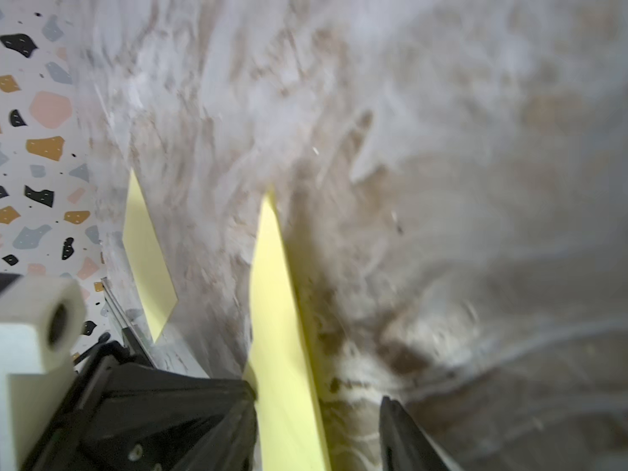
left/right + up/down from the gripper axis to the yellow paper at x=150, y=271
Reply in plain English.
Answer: You'd move 189 millimeters left and 70 millimeters down.
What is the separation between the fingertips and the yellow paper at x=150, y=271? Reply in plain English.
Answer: roughly 291 millimeters
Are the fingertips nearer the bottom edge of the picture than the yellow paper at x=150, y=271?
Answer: Yes.
